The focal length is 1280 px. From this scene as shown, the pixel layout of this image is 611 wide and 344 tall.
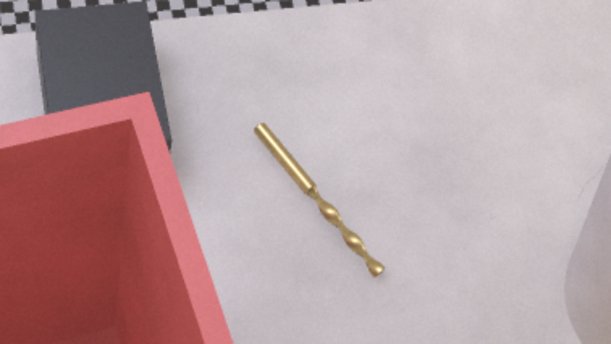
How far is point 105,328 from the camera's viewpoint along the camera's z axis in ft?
1.644

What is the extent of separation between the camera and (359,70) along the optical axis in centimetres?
57.8

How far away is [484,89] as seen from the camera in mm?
584

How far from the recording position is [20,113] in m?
0.541

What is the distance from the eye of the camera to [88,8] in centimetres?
52.9

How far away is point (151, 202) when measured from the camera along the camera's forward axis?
0.357 meters

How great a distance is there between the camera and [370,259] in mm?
531

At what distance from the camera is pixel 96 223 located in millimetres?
410
